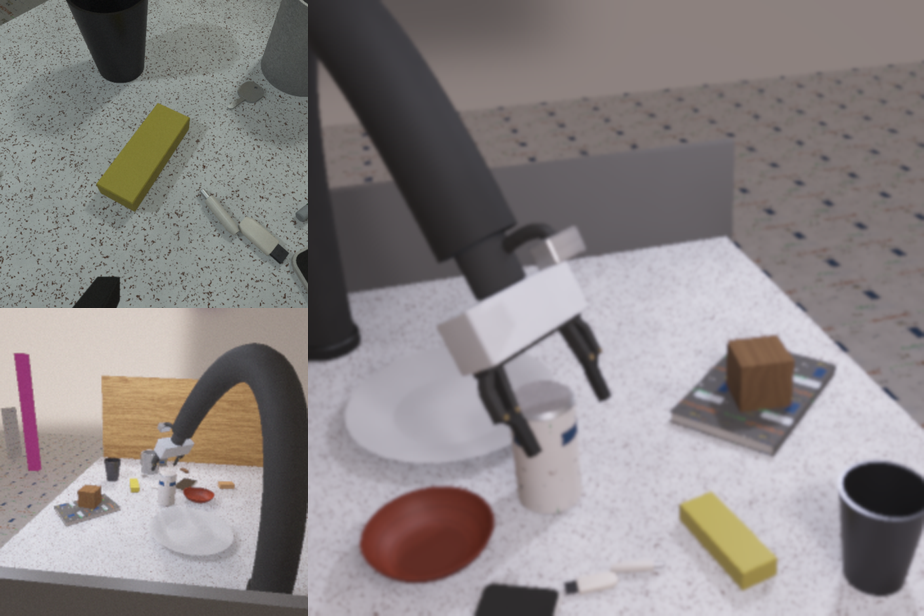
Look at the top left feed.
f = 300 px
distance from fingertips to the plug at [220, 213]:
0.136 m
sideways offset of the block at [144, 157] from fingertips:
left by 0.057 m
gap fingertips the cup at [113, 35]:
0.245 m
